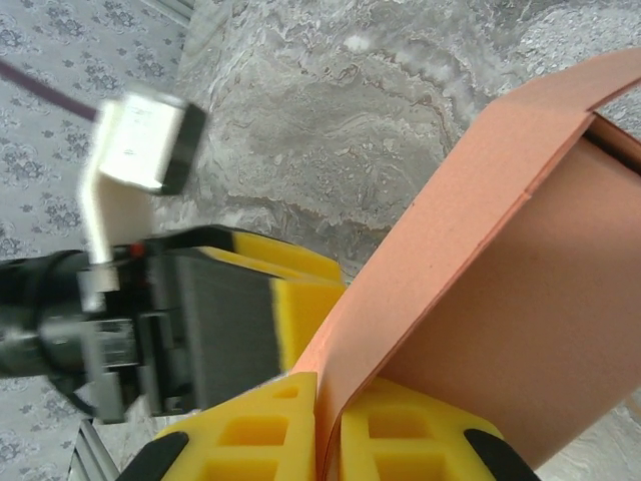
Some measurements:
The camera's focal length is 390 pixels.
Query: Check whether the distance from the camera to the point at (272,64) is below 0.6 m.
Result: yes
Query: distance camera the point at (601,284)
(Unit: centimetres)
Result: about 7.0 cm
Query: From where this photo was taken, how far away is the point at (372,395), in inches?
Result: about 3.0 in
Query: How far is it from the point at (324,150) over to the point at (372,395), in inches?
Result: about 9.8 in
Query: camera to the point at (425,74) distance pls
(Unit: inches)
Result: about 9.6 in
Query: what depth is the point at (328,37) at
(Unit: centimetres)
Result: about 33.4 cm
